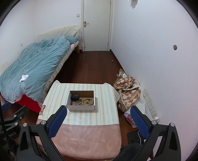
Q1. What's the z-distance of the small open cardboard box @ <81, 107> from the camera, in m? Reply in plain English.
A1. The small open cardboard box @ <81, 107> lies at roughly 0.452 m from the camera.

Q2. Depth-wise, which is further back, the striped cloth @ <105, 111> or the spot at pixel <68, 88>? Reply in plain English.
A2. As for the striped cloth @ <105, 111> and the spot at pixel <68, 88>, the farther away is the spot at pixel <68, 88>.

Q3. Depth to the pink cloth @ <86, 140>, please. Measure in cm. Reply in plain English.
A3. From the viewpoint of this photo, the pink cloth @ <86, 140> is 34.4 cm away.

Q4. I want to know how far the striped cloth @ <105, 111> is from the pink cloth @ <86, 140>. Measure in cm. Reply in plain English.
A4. The real-world distance between the striped cloth @ <105, 111> and the pink cloth @ <86, 140> is approximately 22.4 cm.

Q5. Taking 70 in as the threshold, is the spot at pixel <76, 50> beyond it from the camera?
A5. yes

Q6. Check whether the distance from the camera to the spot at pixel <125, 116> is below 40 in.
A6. yes

